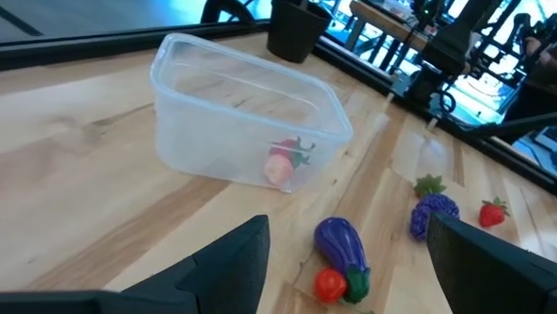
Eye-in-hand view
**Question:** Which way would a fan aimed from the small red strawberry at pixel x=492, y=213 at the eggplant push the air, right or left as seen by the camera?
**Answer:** Left.

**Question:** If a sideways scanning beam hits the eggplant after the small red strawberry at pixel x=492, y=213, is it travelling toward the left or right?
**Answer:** Left.

